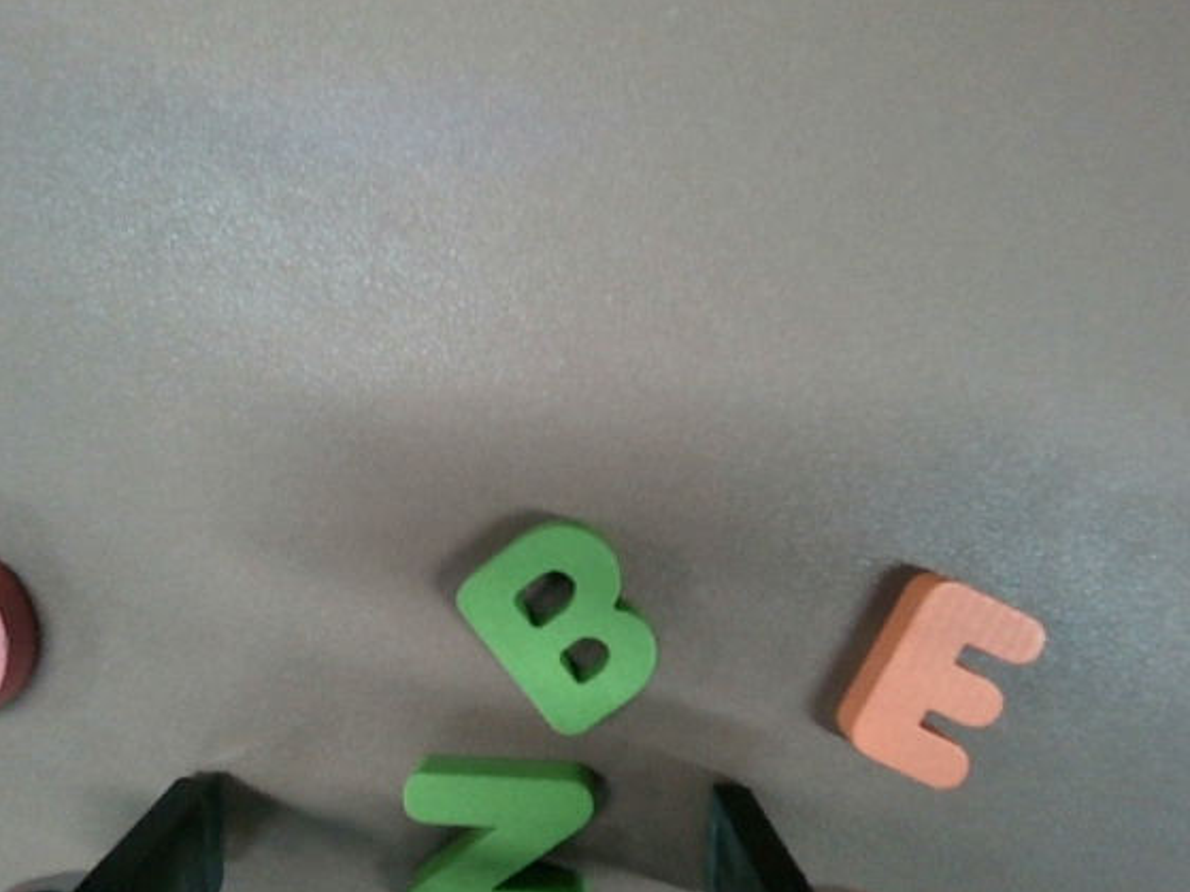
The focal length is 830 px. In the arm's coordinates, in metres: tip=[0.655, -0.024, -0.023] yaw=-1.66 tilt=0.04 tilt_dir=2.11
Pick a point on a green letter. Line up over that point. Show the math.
Green letter: at (501, 850)
Going straight down, the gripper lands at: (463, 825)
Error right in the picture ≈ 0.009 m
Error up in the picture ≈ 0.009 m, ignoring height (the point only appears below the landing spot because of the viewpoint)
Picture right, in the arm's axes = (cos(yaw), sin(yaw)) = (cos(-1.66), sin(-1.66)) = (-0.089, -0.996)
Picture up, in the arm's axes = (-sin(yaw), cos(yaw)) = (0.996, -0.089)
Move = error right * picture right + error up * picture up = 0.009 * (-0.089, -0.996) + 0.009 * (0.996, -0.089) = (0.008, -0.010) m
Target = tip + move = (0.655, -0.024) + (0.008, -0.010) = (0.663, -0.034) m
Distance to move = sqrt(0.008^2 + (-0.010)^2) = 0.013 m
Lined up already (within 0.02 m)? 0.013 < 0.02, so yes
